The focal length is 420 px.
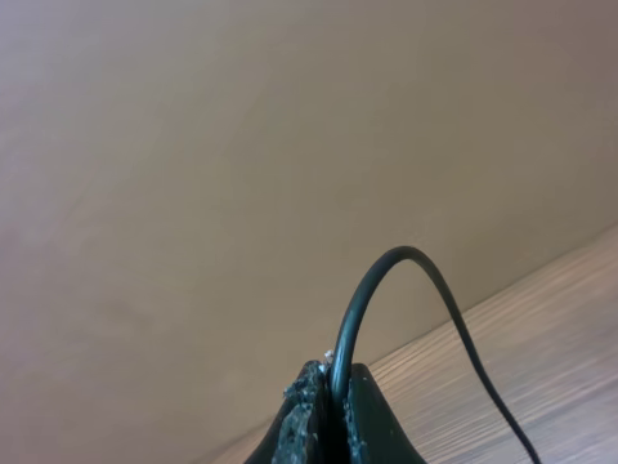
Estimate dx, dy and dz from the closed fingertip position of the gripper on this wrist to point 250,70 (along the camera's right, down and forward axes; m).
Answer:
(-0.059, -0.177, 0.278)

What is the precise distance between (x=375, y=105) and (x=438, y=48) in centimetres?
7.7

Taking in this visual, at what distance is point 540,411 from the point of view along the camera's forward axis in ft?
1.392

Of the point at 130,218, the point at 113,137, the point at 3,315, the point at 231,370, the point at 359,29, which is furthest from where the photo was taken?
the point at 231,370

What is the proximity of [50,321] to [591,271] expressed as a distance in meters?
0.647

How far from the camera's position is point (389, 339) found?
0.579m

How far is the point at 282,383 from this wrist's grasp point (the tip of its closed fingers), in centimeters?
54.3

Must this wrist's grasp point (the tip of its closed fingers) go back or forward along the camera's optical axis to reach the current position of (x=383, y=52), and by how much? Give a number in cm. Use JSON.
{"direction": "forward", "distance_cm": 27.9}

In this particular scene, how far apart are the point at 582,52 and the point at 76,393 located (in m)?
0.716

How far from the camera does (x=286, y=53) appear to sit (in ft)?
1.205

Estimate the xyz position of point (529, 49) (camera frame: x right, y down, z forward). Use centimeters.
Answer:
(21.4, -17.7, 38.4)

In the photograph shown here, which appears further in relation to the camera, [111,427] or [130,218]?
[111,427]

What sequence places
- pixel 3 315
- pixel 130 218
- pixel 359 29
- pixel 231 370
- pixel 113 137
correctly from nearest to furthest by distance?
pixel 359 29 < pixel 113 137 < pixel 130 218 < pixel 3 315 < pixel 231 370

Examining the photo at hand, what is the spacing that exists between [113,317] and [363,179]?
1.087 ft

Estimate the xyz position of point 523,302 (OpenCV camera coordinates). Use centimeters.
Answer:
(27.9, 9.1, 51.9)

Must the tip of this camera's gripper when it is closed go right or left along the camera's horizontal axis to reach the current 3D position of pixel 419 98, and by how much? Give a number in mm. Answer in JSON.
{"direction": "right", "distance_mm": 100}

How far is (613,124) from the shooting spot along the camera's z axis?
435 mm

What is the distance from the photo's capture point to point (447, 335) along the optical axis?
555mm

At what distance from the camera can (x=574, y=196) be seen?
481mm

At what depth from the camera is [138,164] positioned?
1.345 feet

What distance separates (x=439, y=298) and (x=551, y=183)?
0.200 metres

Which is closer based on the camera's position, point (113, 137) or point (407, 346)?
point (113, 137)

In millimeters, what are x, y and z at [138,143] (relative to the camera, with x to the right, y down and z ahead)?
(-156, -82, 399)

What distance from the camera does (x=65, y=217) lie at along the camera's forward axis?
1.416ft

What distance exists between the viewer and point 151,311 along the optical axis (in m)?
0.506

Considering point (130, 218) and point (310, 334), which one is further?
point (310, 334)

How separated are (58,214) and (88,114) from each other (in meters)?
0.112
